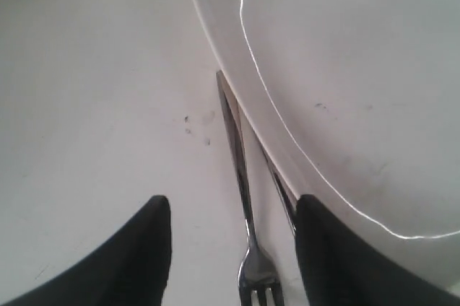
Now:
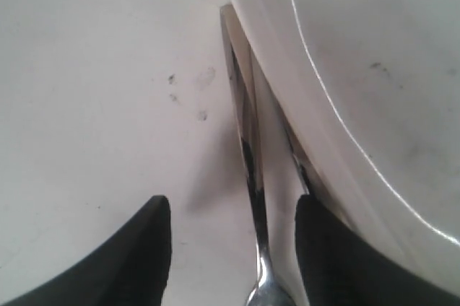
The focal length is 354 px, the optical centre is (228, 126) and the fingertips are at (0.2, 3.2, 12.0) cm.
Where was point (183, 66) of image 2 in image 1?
[193, 111]
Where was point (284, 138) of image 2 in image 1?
[261, 155]
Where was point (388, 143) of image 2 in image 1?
[328, 155]
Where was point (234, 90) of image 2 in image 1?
[227, 124]
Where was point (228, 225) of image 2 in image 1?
[226, 213]
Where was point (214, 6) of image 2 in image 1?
[212, 72]
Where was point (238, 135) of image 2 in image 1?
[231, 154]
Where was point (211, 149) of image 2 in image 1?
[213, 164]
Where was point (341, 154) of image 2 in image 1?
[298, 164]
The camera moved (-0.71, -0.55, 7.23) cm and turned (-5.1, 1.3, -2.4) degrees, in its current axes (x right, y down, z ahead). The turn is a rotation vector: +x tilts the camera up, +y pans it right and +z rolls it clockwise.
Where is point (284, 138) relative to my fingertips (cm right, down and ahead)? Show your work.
Same point in image 1: (261, 155)
Lens distortion: small
Without the rotation = (261, 155) rotated by (5.1, -1.3, 2.4) degrees = (252, 125)
Disparity in x = 252 - 284 = -32 px
Pixels from centre = 252 - 228 = 24 px
Depth = (focal length * move right - pixels from centre * move ahead) / disparity = (354 * (-0.71) - 24 * 7.23) / (-32) = (-251.34 - 173.52) / (-32) = -424.86 / (-32) = 13.3 cm
Right of the camera = (x - centre x) * depth / focal length = (284 - 228) * 13.3 / 354 = 2.1 cm
Down from the camera = (y - centre y) * depth / focal length = (138 - 126) * 13.3 / 354 = 0.5 cm
Offset = (right, down, depth) - fingertips = (2.1, 0.5, 13.3) - (0.2, 3.2, 12.0) = (1.9, -2.7, 1.3) cm
Between the fingers? no
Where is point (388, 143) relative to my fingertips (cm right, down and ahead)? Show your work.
Same point in image 1: (328, 155)
Lens distortion: small
Without the rotation = (328, 155) rotated by (5.1, -1.3, 2.4) degrees = (318, 127)
Disparity in x = 318 - 388 = -70 px
Pixels from centre = 318 - 228 = 90 px
Depth = (focal length * move right - pixels from centre * move ahead) / disparity = (354 * (-0.71) - 90 * 7.23) / (-70) = (-251.34 - 650.7) / (-70) = -902.04 / (-70) = 12.9 cm
Right of the camera = (x - centre x) * depth / focal length = (388 - 228) * 12.9 / 354 = 5.8 cm
Down from the camera = (y - centre y) * depth / focal length = (143 - 126) * 12.9 / 354 = 0.6 cm
Offset = (right, down, depth) - fingertips = (5.8, 0.6, 12.9) - (0.2, 3.2, 12.0) = (5.6, -2.6, 0.9) cm
Between the fingers? no
